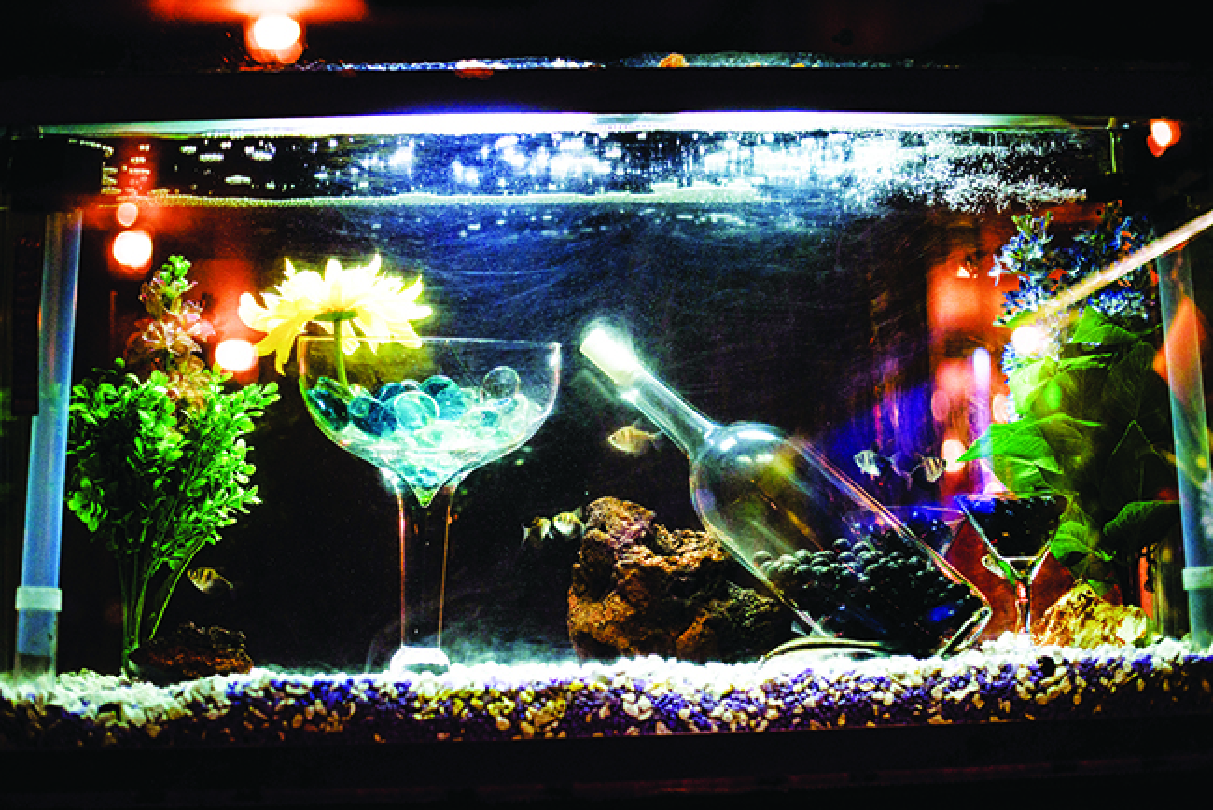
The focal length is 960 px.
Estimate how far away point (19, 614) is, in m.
0.572
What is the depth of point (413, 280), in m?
0.712
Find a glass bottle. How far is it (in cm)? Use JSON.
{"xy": [805, 523], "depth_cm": 64.3}
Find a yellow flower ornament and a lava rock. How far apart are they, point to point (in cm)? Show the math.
Yellow flower ornament: at (334, 307), depth ≈ 66.1 cm
Lava rock: at (665, 592), depth ≈ 66.5 cm
Gap across the image ≈ 30.2 cm
Depth gap = 66.5 − 66.1 = 0.4 cm
Straight-line distance = √(gap across the image² + depth gap²) = √(30.2² + 0.4²) = 30.2 cm
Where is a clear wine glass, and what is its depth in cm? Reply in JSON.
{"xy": [426, 441], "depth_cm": 62.5}
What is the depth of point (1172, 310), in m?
0.639
